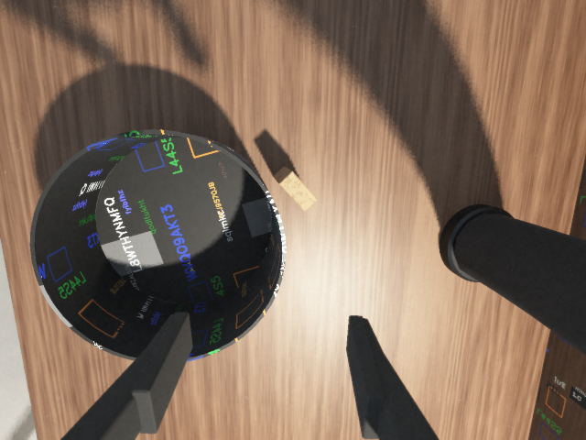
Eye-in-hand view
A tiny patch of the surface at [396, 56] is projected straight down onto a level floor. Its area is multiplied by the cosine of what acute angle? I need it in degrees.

0°

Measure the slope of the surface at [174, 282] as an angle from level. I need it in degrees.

0°

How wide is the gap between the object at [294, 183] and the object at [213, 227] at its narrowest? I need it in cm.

1.0 cm

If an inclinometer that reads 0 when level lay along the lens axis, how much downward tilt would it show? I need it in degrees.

75°

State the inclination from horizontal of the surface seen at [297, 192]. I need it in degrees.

0°

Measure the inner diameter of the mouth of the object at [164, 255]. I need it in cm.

17.7 cm

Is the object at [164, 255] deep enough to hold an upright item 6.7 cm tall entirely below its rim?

yes

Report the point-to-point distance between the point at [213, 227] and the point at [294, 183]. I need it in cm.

11.2 cm

